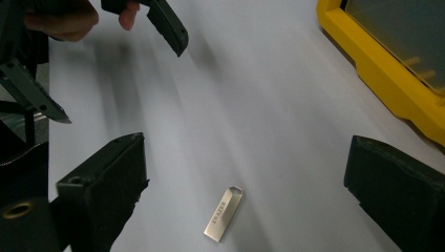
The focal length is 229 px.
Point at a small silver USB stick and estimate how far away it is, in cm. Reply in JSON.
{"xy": [223, 213], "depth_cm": 15.8}
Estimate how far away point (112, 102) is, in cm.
21.9
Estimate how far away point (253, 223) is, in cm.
15.5
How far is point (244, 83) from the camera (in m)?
0.22
